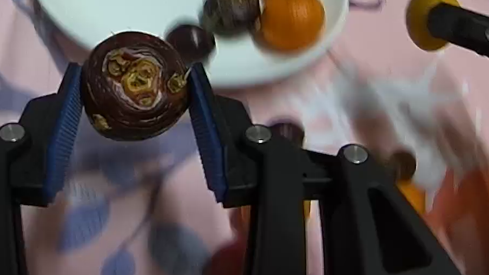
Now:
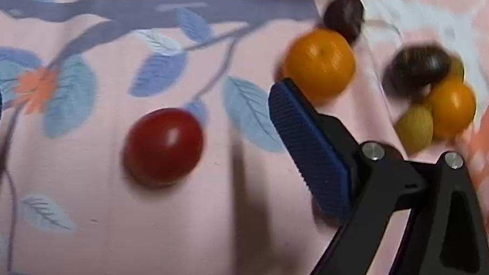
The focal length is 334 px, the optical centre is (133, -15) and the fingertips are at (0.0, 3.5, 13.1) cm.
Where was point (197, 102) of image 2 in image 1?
[123, 252]
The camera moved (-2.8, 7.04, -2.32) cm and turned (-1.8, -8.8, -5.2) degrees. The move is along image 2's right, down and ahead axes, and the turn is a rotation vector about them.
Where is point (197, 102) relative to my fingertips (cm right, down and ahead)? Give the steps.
In image 1: (123, 252)
Lens distortion: too large to triangulate
Depth by eye ≈ 15.1 cm
Right of the camera ≈ 3.1 cm
Down from the camera ≈ 5.6 cm
Offset = (right, down, depth) - fingertips = (3.1, 5.6, 15.1) - (0.0, 3.5, 13.1) = (3.1, 2.1, 2.0) cm
Would closing now pinch that exact spot? no
